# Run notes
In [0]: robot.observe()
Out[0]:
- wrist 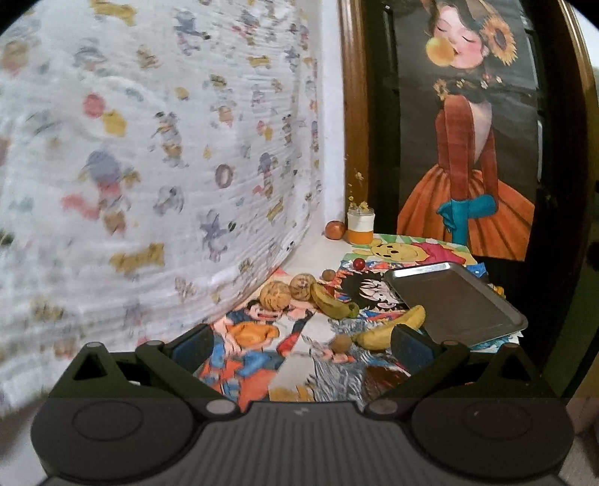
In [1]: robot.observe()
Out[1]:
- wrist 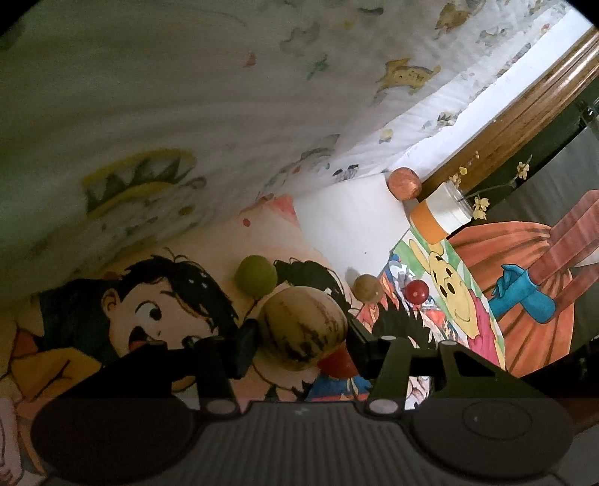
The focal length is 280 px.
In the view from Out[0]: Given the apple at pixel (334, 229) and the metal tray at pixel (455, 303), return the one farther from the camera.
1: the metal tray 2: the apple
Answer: 2
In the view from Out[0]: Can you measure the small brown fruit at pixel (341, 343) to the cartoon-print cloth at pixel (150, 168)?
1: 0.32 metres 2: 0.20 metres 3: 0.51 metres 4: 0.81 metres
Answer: 1
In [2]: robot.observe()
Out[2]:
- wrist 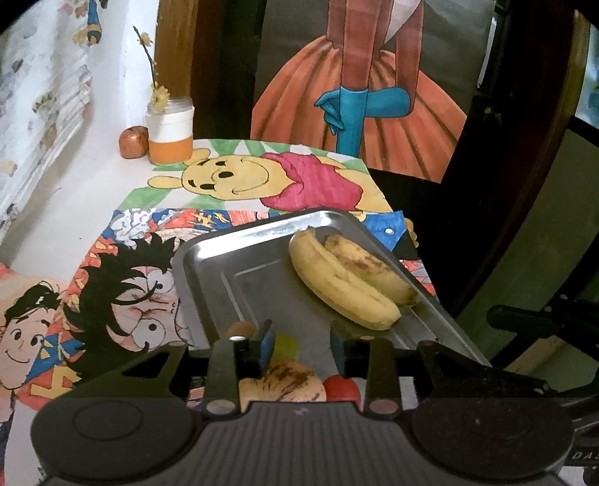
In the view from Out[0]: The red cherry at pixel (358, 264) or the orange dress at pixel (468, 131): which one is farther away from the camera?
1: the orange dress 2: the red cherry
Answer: 1
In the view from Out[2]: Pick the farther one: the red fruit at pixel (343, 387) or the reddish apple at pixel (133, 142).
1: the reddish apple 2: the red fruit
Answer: 1
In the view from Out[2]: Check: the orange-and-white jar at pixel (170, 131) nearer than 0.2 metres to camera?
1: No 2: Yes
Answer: 1
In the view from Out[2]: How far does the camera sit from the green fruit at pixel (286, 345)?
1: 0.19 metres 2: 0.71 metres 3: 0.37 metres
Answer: 1
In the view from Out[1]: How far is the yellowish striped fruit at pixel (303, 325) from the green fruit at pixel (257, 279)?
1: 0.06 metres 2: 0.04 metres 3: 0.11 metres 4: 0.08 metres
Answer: 1
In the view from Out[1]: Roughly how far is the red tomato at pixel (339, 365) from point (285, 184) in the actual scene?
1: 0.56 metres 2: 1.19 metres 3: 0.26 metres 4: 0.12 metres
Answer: 4
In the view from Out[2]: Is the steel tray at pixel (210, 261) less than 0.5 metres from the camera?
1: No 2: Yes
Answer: 2
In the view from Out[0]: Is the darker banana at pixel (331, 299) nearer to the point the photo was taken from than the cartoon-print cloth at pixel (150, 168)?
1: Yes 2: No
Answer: 2
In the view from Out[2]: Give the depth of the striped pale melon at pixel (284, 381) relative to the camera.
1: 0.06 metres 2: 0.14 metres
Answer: 2
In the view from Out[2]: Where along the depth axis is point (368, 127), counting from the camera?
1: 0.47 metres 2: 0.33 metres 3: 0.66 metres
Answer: 3
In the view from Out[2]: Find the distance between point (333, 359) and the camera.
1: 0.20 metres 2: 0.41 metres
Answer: 1
